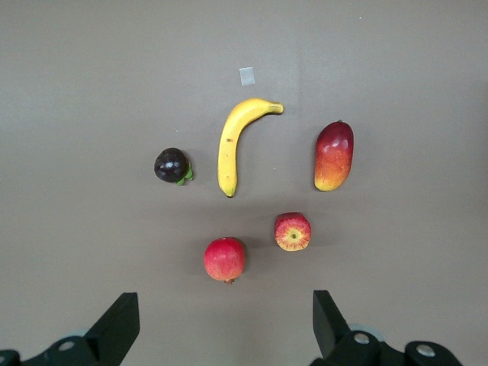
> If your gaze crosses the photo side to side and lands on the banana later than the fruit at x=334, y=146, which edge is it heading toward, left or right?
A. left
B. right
A
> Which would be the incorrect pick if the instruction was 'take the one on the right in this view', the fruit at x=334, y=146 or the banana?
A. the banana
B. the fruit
A
